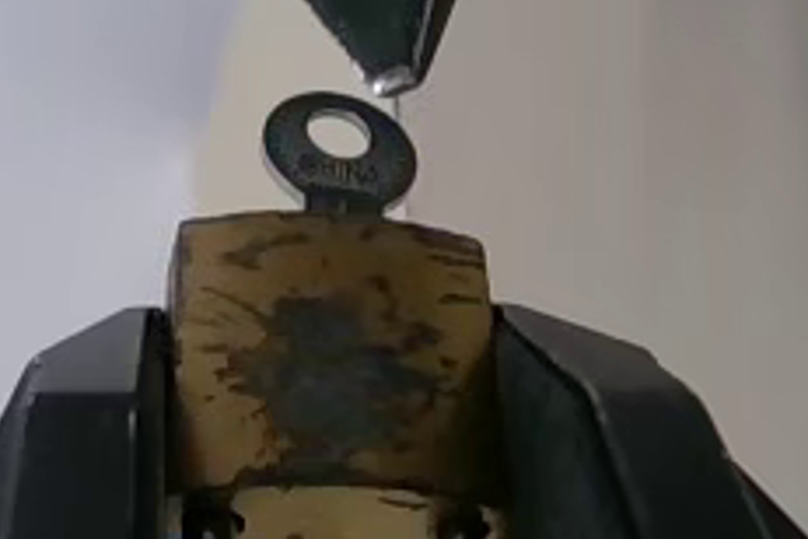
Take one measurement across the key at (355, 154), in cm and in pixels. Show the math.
True size ≈ 1.2 cm
Endpoints: (267, 154), (414, 154)
Size in the image = 414 − 267 = 147 px
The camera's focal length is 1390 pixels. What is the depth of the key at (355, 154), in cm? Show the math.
Distance from the camera = focal length × true size / size in the image = 1390 × 1.2 / 147 = 11.3 cm
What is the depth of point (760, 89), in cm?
21.6
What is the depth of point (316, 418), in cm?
9.0
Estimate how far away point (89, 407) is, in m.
0.083
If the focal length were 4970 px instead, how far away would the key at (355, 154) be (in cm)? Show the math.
Distance from the camera = focal length × true size / size in the image = 4970 × 1.2 / 147 = 40.6 cm
